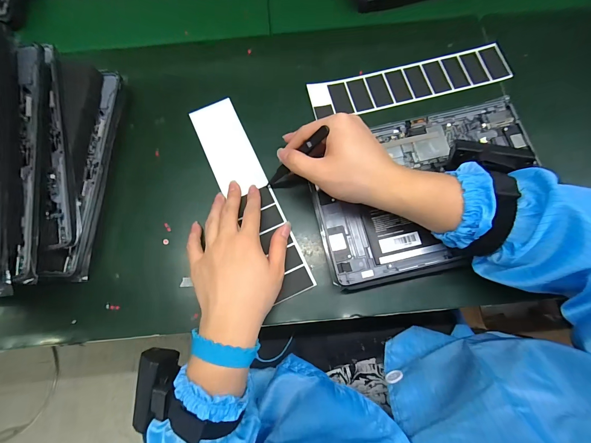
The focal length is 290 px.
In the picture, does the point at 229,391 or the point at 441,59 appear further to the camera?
the point at 441,59

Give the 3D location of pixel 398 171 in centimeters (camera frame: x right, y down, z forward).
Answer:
(9.3, -4.6, 26.5)

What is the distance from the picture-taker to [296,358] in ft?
1.246

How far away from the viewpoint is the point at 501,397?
22.0 cm

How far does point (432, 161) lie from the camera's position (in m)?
0.335

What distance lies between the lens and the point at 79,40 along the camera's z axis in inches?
18.04

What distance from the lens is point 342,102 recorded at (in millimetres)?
384

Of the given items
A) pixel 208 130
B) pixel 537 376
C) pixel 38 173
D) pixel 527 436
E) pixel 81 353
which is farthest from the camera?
pixel 81 353

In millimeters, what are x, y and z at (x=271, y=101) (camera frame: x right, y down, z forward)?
(-34, -167, 407)

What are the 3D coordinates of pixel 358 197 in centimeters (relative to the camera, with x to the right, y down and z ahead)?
(5.9, -2.2, 27.6)

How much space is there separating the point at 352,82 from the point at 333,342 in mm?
372

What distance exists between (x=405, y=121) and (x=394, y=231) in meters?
0.134

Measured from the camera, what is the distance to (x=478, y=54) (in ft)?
1.298

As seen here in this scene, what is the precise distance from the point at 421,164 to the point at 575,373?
0.733 feet

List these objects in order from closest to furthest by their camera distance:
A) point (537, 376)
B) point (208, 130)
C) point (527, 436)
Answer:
point (527, 436)
point (537, 376)
point (208, 130)

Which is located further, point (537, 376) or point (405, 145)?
point (405, 145)

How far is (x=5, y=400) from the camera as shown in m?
0.955

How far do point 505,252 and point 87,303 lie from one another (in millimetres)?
426

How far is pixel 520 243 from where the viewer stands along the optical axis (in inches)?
9.46

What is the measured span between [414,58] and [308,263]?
1.048 feet

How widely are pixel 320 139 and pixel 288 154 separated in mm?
37

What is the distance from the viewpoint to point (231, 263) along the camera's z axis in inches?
11.12

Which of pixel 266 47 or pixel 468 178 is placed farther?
pixel 266 47
